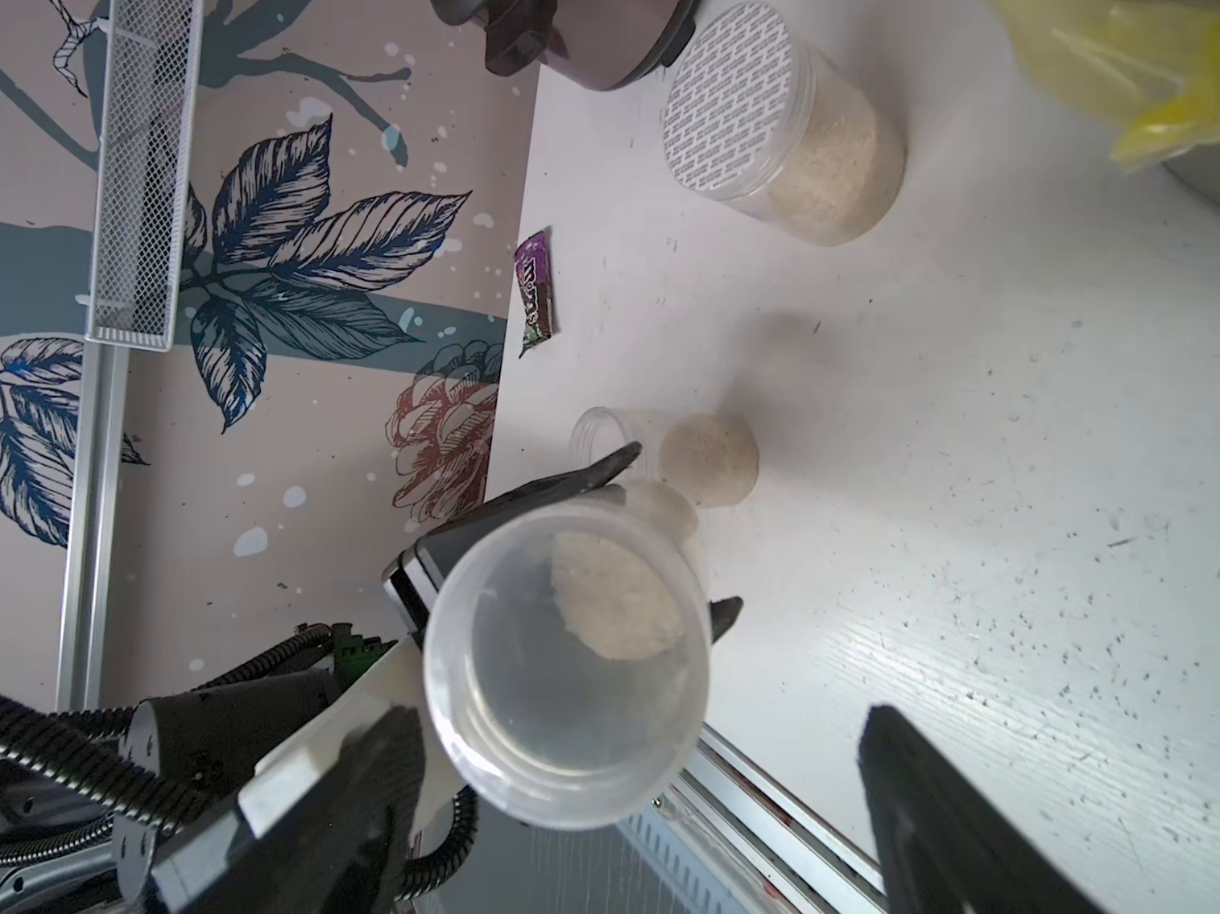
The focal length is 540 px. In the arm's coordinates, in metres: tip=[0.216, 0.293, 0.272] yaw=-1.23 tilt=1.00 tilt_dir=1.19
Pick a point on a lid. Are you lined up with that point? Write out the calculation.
Lid: pixel (728, 100)
Going straight down, the gripper lands at: (658, 729)
Gap right in the image ~ -0.085 m (as if seen from straight overhead; perspective puts the point's pixel right of the landing spot)
Gap up in the image ~ 0.221 m
Image right, in the arm's axes = (cos(yaw), sin(yaw)) = (cos(-1.23), sin(-1.23)) = (0.334, -0.942)
Image up, in the arm's axes = (-sin(yaw), cos(yaw)) = (0.942, 0.334)
Move = gap right * image right + gap up * image up = -0.085 * (0.334, -0.942) + 0.221 * (0.942, 0.334) = (0.180, 0.154) m
New position = tip + move = (0.216, 0.293) + (0.180, 0.154) = (0.396, 0.447) m
Distance to move = sqrt(0.180**2 + 0.154**2) = 0.237 m
Lined up (within 0.02 m)? 0.237 >= 0.02, so no
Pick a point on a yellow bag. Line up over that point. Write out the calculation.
Yellow bag: pixel (1184, 74)
Going straight down, the gripper lands at: (658, 729)
Gap right in the image ~ 0.071 m
Gap up in the image ~ 0.119 m
Image right, in the arm's axes = (cos(yaw), sin(yaw)) = (cos(-1.23), sin(-1.23)) = (0.334, -0.942)
Image up, in the arm's axes = (-sin(yaw), cos(yaw)) = (0.942, 0.334)
Move = gap right * image right + gap up * image up = 0.071 * (0.334, -0.942) + 0.119 * (0.942, 0.334) = (0.136, -0.027) m
New position = tip + move = (0.216, 0.293) + (0.136, -0.027) = (0.352, 0.266) m
Distance to move = sqrt(0.136**2 + (-0.027)**2) = 0.139 m
Lined up to begin with (within 0.02 m)? 0.139 >= 0.02, so no
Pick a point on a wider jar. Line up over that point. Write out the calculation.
Wider jar: pixel (782, 144)
Going straight down, the gripper lands at: (658, 729)
Gap right in the image ~ -0.063 m (as if seen from straight overhead; perspective puts the point's pixel right of the landing spot)
Gap up in the image ~ 0.194 m
Image right, in the arm's axes = (cos(yaw), sin(yaw)) = (cos(-1.23), sin(-1.23)) = (0.334, -0.942)
Image up, in the arm's axes = (-sin(yaw), cos(yaw)) = (0.942, 0.334)
Move = gap right * image right + gap up * image up = -0.063 * (0.334, -0.942) + 0.194 * (0.942, 0.334) = (0.162, 0.124) m
New position = tip + move = (0.216, 0.293) + (0.162, 0.124) = (0.378, 0.417) m
Distance to move = sqrt(0.162**2 + 0.124**2) = 0.204 m
Lined up to begin with (within 0.02 m)? 0.204 >= 0.02, so no
